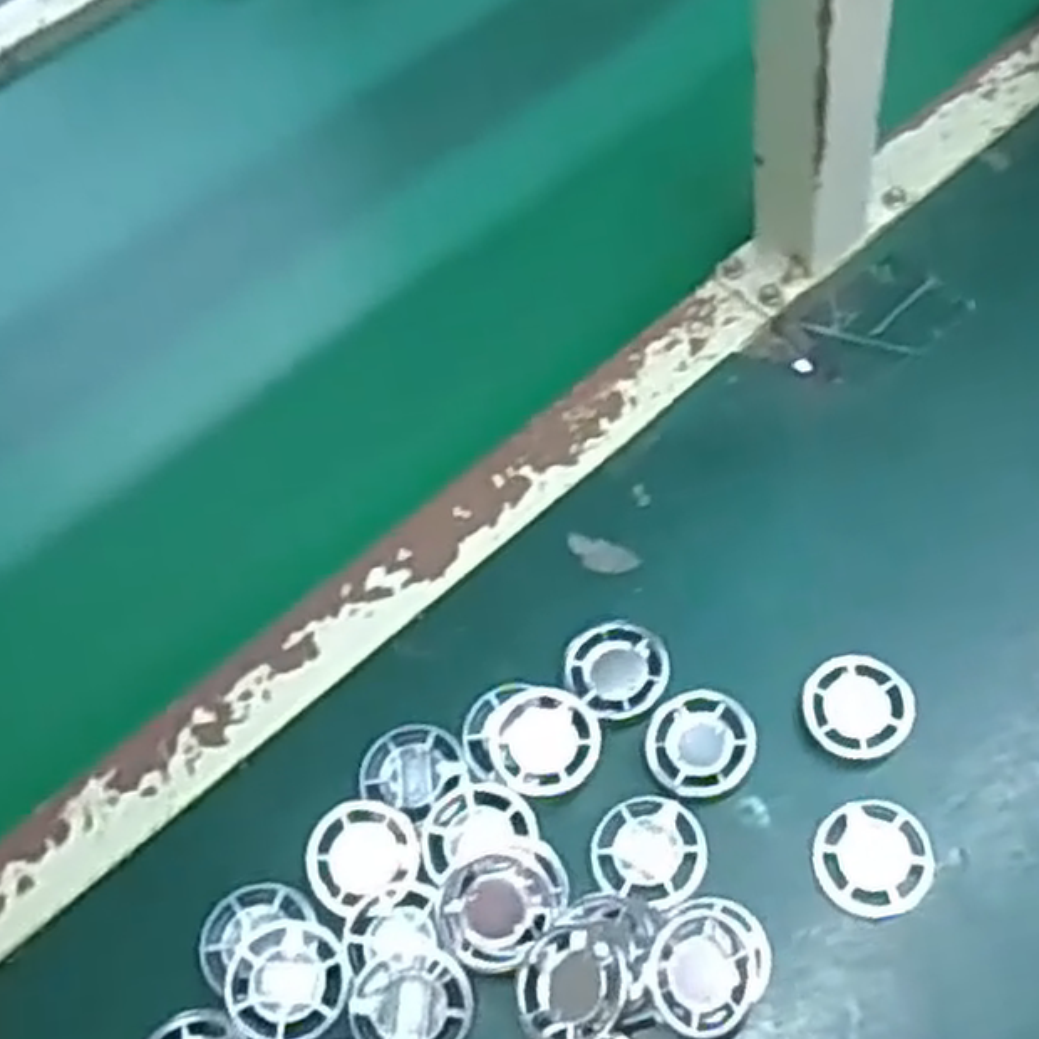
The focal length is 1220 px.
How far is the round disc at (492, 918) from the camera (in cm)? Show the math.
Endpoints: (435, 906), (563, 906)
Real size ≈ 4.3 cm
Size in pixels = 563 - 435 = 128 px
Depth = focal length * real size / size in pixels = 1220 * 4.3 / 128 = 41.0 cm
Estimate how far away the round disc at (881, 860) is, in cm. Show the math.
Endpoints: (811, 861), (935, 862)
Real size ≈ 4.3 cm
Size in pixels = sqrt((935 - 811)^2 + (862 - 861)^2) = 124 px
Depth = focal length * real size / size in pixels = 1220 * 4.3 / 124 = 42.3 cm
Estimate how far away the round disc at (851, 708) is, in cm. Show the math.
Endpoints: (800, 708), (916, 708)
Real size ≈ 4.3 cm
Size in pixels = 916 - 800 = 116 px
Depth = focal length * real size / size in pixels = 1220 * 4.3 / 116 = 45.2 cm
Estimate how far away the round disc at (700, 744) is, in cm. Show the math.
Endpoints: (643, 744), (757, 744)
Real size ≈ 4.2 cm
Size in pixels = 757 - 643 = 114 px
Depth = focal length * real size / size in pixels = 1220 * 4.2 / 114 = 44.9 cm
